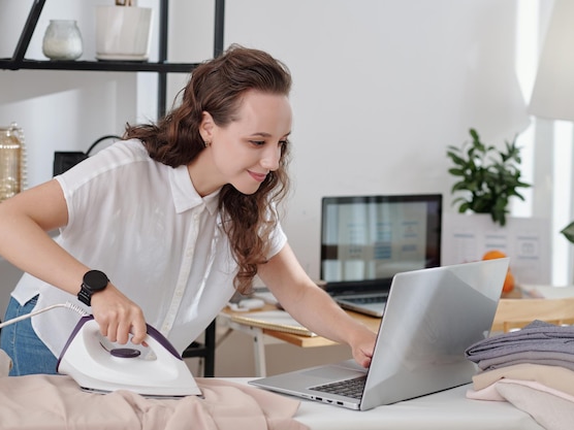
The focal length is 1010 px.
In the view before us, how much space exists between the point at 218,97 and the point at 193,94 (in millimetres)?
82

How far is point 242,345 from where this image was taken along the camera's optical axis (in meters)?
3.35

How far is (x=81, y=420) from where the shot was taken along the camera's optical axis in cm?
132

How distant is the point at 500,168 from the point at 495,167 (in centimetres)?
2

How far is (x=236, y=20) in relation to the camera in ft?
10.6

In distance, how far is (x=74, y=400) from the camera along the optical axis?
1.39m

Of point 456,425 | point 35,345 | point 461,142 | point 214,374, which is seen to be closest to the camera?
point 456,425

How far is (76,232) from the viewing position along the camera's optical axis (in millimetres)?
1918

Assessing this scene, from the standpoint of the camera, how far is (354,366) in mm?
1815

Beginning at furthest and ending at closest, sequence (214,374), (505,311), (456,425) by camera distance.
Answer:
(214,374)
(505,311)
(456,425)

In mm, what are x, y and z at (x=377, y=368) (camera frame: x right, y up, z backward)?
(137, -233, -1528)

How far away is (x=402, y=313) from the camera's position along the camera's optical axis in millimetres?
1525

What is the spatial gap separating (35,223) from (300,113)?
1.74 meters

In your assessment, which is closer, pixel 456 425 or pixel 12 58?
pixel 456 425

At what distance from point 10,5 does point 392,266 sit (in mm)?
1430

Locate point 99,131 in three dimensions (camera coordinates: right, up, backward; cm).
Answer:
(-56, 25, -300)

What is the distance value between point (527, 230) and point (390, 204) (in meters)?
0.51

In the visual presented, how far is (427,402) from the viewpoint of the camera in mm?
1621

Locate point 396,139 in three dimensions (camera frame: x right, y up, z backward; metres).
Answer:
(0.39, 0.26, -3.54)

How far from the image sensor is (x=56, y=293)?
1975 millimetres

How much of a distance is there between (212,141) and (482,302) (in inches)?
23.4

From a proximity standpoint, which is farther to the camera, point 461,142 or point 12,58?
point 461,142

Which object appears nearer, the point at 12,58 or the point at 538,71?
the point at 12,58
